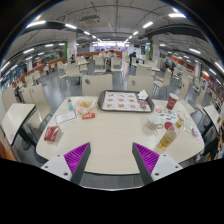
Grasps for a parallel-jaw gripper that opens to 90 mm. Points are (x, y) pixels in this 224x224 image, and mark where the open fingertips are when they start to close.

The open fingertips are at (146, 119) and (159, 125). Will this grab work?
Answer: Yes

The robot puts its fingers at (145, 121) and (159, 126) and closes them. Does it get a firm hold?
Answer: Yes

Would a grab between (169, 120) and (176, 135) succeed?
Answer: No

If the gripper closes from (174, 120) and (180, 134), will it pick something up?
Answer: Yes

